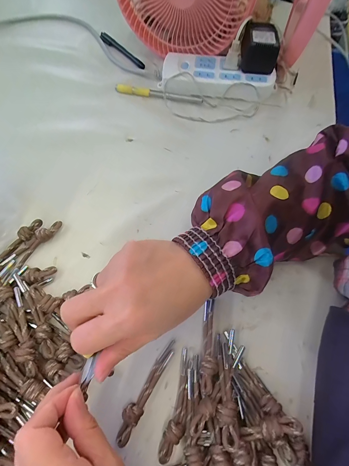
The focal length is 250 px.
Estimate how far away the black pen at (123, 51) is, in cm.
47.9
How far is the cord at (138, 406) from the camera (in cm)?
23.6
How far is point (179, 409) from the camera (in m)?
0.223
